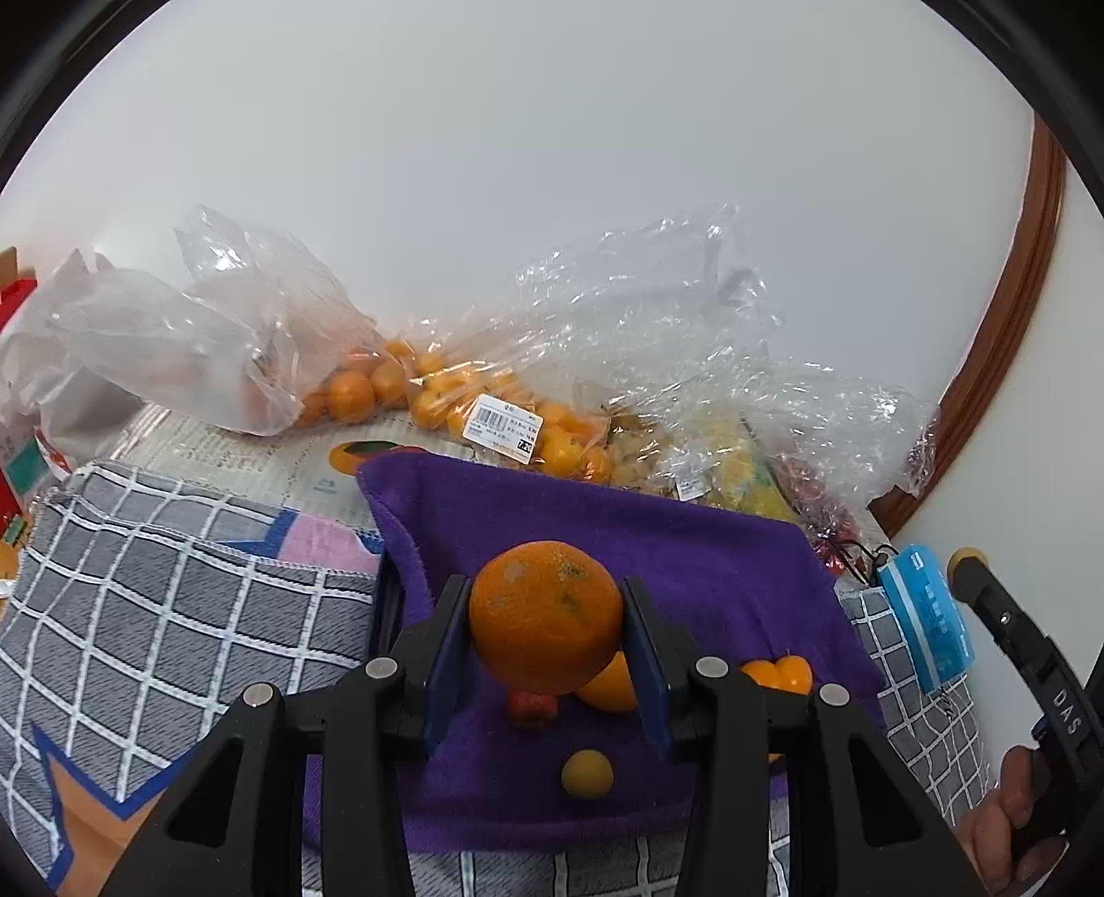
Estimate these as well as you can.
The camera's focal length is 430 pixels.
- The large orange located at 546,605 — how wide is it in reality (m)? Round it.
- It measures about 0.04 m.
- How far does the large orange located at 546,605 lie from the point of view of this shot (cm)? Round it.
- It's roughly 10 cm from the lens.
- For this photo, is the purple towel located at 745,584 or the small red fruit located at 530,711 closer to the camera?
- I'd say the small red fruit.
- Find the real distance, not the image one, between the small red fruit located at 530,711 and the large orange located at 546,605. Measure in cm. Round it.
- Close to 11 cm.
